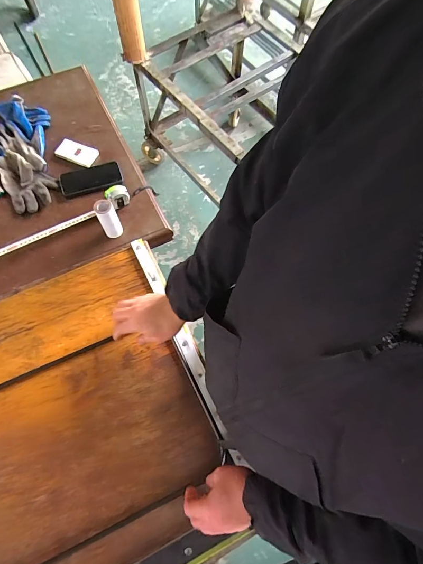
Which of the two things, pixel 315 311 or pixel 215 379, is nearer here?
pixel 315 311

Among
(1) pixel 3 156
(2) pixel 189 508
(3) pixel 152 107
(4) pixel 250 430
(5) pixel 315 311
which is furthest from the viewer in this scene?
(3) pixel 152 107

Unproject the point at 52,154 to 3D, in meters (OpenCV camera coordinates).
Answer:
(-0.435, -0.346, 0.877)

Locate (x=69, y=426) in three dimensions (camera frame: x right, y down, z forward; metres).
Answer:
(-0.285, 0.292, 0.627)

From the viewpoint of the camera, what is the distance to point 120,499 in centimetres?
57.6

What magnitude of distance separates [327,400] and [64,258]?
699mm

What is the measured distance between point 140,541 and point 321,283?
1.931ft

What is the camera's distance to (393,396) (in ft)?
0.65

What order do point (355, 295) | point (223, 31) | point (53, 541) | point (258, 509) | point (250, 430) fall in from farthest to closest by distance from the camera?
point (223, 31) → point (53, 541) → point (258, 509) → point (250, 430) → point (355, 295)

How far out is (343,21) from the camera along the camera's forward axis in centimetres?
22.0

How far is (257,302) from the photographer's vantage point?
0.32 m

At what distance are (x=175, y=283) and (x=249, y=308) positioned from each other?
0.822 feet

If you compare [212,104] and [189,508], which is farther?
[212,104]

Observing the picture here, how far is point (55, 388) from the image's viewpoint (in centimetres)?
65.6

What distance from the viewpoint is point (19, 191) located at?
2.715ft

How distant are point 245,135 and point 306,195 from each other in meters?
1.83

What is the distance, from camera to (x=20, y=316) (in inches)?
27.91

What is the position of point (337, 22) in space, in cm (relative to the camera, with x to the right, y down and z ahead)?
(8.7, -17.9, 22.6)

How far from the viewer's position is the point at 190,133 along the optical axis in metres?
1.92

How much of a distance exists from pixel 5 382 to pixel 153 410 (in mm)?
314

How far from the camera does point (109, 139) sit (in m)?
0.90

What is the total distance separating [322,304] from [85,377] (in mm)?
580

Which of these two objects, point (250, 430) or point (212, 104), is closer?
point (250, 430)
